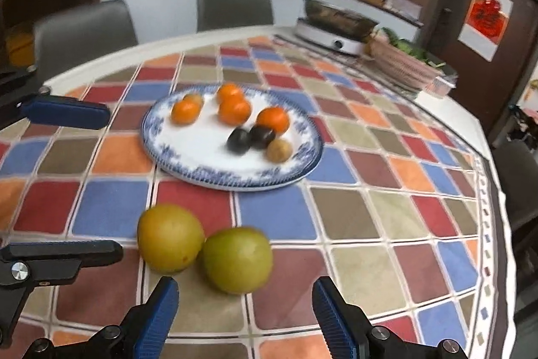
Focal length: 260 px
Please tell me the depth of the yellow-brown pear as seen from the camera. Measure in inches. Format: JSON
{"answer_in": 6.3}
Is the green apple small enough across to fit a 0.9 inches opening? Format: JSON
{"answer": false}
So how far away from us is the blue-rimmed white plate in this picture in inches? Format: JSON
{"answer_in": 10.5}
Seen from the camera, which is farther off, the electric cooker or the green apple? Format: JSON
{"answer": "electric cooker"}
